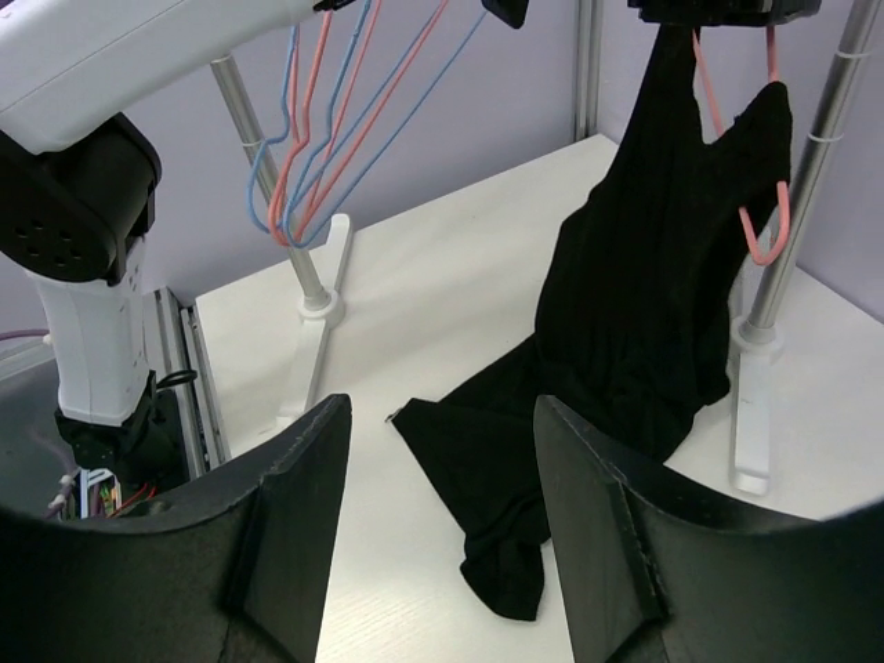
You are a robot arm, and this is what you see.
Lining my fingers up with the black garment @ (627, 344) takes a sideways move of 18.5cm right.
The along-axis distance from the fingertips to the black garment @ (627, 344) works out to 26.4cm.
